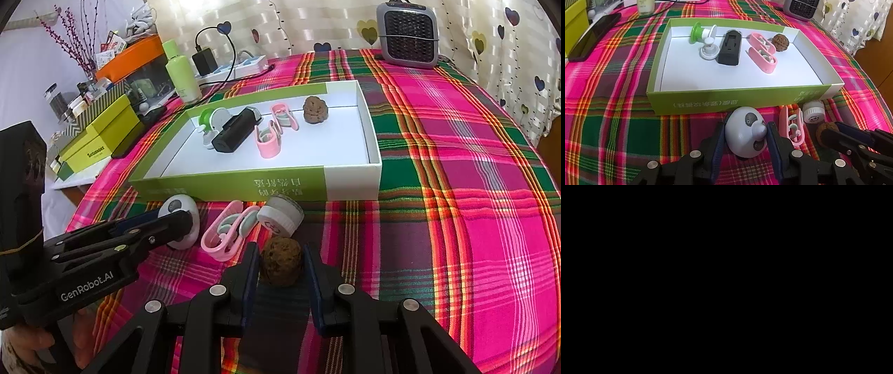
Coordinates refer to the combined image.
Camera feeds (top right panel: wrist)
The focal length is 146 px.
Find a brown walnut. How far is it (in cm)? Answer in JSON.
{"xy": [781, 41], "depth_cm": 22.9}
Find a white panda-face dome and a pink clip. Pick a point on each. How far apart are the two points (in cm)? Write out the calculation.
White panda-face dome: at (746, 136), depth ≈ 10.8 cm
Pink clip: at (793, 127), depth ≈ 13.9 cm
Offset in the image plane ≈ 4.8 cm
Depth offset = 13.9 − 10.8 = 3.1 cm
Straight-line distance = √(offset in the image plane² + depth offset²) = √(4.8² + 3.1²) = 5.7 cm
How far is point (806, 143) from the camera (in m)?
0.143
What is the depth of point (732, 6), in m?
0.359
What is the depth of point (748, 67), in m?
0.197
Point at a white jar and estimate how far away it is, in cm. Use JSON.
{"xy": [813, 115], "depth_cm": 14.7}
